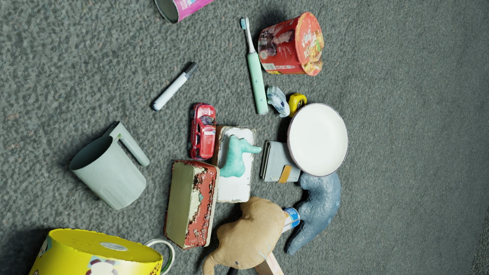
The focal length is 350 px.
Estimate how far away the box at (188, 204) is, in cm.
70.5
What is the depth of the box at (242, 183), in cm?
77.2
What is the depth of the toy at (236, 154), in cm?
72.5
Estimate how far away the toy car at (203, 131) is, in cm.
73.3
